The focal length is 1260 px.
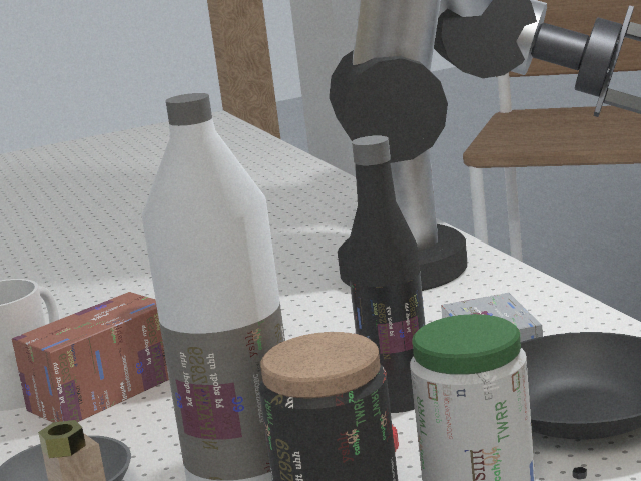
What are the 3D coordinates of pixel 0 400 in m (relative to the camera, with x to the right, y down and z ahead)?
(-0.296, 0.148, 1.166)

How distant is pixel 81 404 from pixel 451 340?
0.409 meters

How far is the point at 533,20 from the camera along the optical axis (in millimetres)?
1380

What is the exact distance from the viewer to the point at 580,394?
1049 millimetres

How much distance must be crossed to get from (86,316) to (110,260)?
40.4 cm

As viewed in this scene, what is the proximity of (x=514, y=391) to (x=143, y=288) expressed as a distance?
690 millimetres

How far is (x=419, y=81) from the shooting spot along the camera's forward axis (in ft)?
4.191

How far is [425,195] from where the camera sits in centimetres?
134.2

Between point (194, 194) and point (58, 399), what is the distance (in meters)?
0.342

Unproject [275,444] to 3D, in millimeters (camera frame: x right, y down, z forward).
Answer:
(-30, 138, 852)

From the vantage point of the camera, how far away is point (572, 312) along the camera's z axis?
4.037 feet

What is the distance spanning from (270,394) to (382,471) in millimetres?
93

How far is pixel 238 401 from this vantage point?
2.906ft

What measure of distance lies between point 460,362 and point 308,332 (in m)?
0.439

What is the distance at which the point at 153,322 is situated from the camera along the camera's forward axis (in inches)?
45.94

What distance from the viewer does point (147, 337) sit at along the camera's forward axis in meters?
1.165

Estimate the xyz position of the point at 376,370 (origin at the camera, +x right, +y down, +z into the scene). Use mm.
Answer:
(37, 87, 847)

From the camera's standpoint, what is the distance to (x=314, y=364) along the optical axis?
84.3cm
